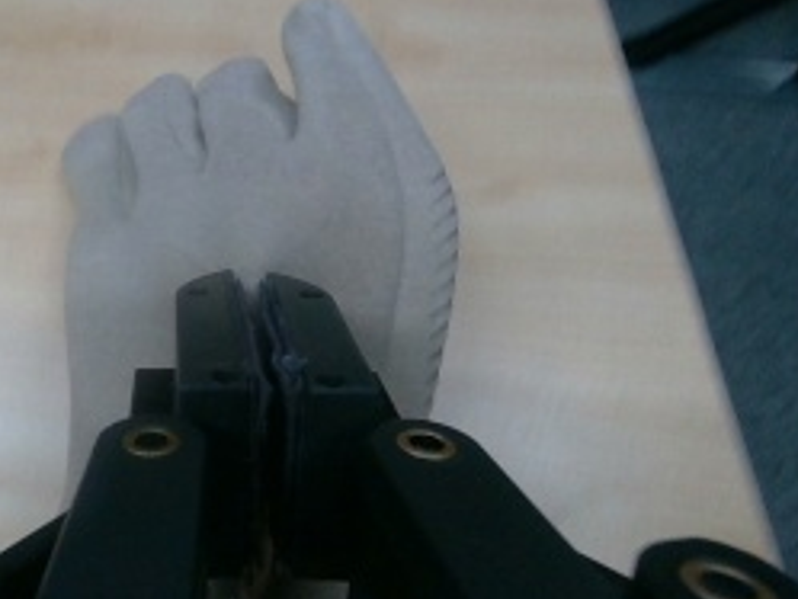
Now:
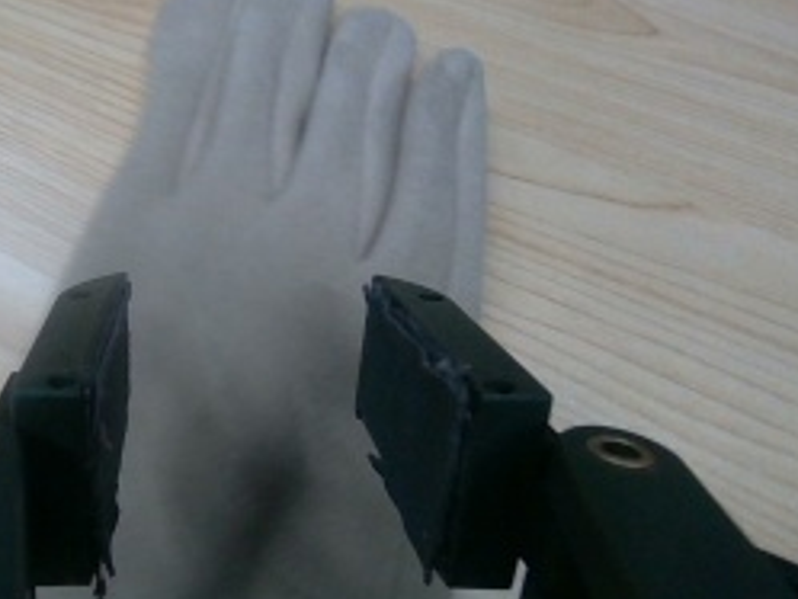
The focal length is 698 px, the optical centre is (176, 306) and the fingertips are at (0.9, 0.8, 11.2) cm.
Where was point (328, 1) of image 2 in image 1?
[186, 84]
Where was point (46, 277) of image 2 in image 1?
[46, 420]
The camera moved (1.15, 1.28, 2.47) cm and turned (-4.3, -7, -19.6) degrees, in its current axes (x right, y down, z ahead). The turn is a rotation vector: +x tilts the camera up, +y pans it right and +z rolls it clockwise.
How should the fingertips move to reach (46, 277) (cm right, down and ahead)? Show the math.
Same point in image 1: (46, 420)
Lens distortion: small
With the camera's turn undone = (46, 420) rotated by (4.3, 7, 19.6) degrees = (111, 332)
Disparity in x = 111 - 46 = 65 px
Pixels from centre = 111 - 176 = -65 px
Depth = (focal length * move right - pixels from centre * move ahead) / disparity = (698 * 1.15 - (-65) * 2.47) / 65 = (802.7 - (-160.55)) / 65 = 963.25 / 65 = 14.8 cm
Right of the camera = (x - centre x) * depth / focal length = (46 - 176) * 14.8 / 698 = -2.8 cm
Down from the camera = (y - centre y) * depth / focal length = (277 - 306) * 14.8 / 698 = -0.6 cm
Offset = (right, down, depth) - fingertips = (-2.8, -0.6, 14.8) - (0.9, 0.8, 11.2) = (-3.7, -1.4, 3.6) cm
Between the fingers? no
